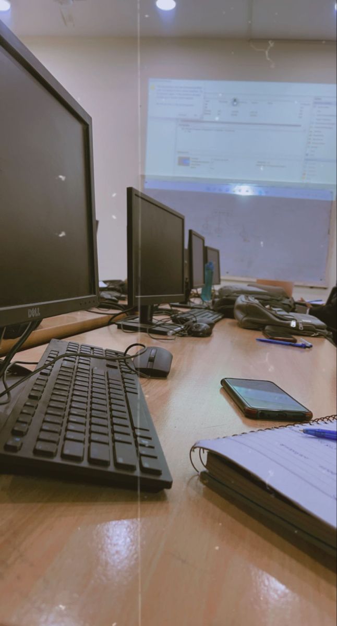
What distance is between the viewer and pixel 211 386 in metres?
0.71

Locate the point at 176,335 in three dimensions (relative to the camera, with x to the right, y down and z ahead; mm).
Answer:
(27, 74, 1230)

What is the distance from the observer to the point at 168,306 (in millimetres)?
2006

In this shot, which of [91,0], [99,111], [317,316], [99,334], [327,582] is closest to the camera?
[327,582]

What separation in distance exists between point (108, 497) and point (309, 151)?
3.59m

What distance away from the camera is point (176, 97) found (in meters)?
3.39

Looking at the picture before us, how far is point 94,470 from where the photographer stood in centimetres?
33

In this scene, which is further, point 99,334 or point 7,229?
point 99,334

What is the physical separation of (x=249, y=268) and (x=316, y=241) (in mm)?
653

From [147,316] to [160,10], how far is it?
2991 millimetres

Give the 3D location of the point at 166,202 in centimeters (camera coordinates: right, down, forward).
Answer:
(-2, -107, 357)

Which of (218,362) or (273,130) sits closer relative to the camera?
(218,362)

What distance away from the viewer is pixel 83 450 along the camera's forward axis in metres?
0.35

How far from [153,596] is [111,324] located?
1081 millimetres

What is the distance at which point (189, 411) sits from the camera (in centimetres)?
58

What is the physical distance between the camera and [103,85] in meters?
3.47

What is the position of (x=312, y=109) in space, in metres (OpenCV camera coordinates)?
(1.27, -1.79, 3.26)

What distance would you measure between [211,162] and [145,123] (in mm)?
717

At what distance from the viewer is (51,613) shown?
8.9 inches

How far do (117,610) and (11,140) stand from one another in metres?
0.49

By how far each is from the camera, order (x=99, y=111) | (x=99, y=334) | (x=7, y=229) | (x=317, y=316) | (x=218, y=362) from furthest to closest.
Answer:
(x=99, y=111) → (x=317, y=316) → (x=99, y=334) → (x=218, y=362) → (x=7, y=229)

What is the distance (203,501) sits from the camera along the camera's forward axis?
1.15ft

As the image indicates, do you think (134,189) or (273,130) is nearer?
(134,189)
